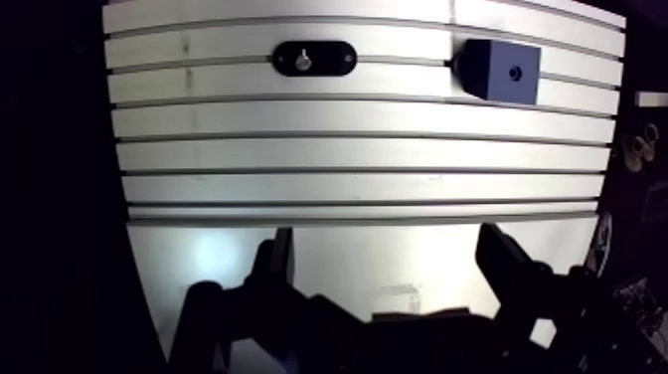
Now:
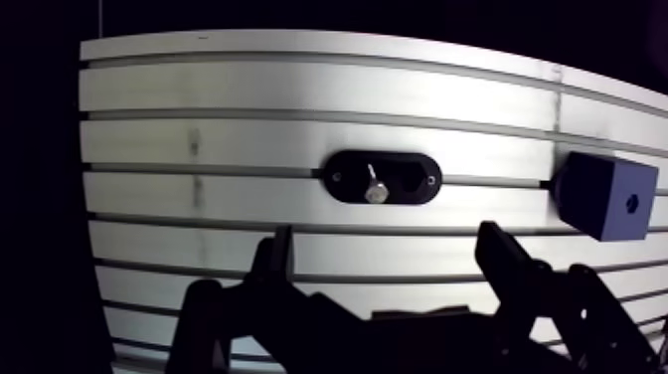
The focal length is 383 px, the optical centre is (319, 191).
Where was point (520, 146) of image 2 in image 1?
[421, 34]
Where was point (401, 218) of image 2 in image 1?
[332, 86]
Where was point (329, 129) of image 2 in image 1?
[276, 28]
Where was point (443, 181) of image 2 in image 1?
[359, 59]
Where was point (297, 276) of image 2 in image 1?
[260, 131]
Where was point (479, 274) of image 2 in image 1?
[400, 130]
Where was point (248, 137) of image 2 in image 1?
[221, 38]
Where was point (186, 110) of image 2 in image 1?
[179, 25]
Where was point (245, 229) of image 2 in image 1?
[222, 101]
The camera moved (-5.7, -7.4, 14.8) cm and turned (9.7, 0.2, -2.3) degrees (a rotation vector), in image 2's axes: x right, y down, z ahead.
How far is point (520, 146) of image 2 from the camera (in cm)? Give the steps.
Match in image 1: (421, 34)
Lens distortion: too large to triangulate
Depth by eye ≈ 32.8 cm
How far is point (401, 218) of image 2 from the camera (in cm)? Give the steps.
Match in image 1: (332, 86)
Lens distortion: small
Without the rotation = (332, 86) rotated by (-9.7, -0.2, 2.3) degrees = (333, 154)
Parallax in x = 333 − 401 = -68 px
Pixels from centre = 333 − 319 = 14 px
Depth = (focal length × move right − pixels from centre × move ahead) / parallax = (383 × (-5.7) − 14 × 14.8) / (-68) = (-2183.1 − 207.2) / (-68) = -2390.3 / (-68) = 35.2 cm
